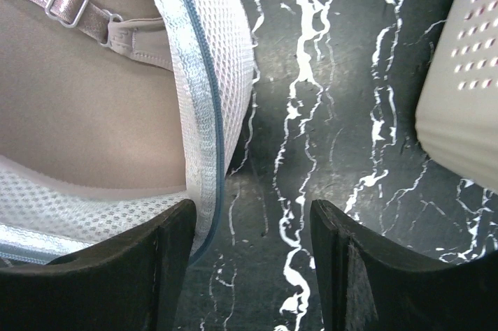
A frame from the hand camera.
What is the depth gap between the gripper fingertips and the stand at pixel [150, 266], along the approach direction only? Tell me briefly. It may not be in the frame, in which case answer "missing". missing
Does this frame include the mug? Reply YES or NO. NO
Do you see a white slotted basket anywhere? Reply YES or NO. YES
